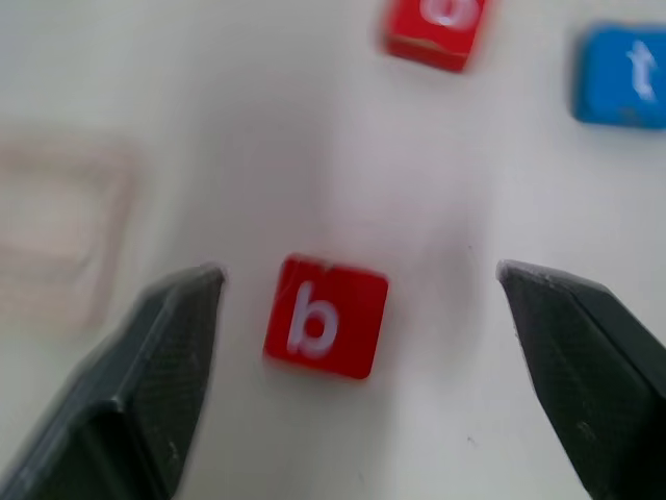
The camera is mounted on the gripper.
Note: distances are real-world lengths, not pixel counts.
**Could you work out the distance between pixel (375, 166) and pixel (323, 366)?**
Around 2.5 inches

**distance camera pixel (406, 265)**
Around 4.9 inches

**Is pixel (375, 166) in excess of 2.1 inches from the lens? Write 1 for yes and 0 for no.**
1

**Depth to pixel (391, 456), please.**
Around 4.6 inches

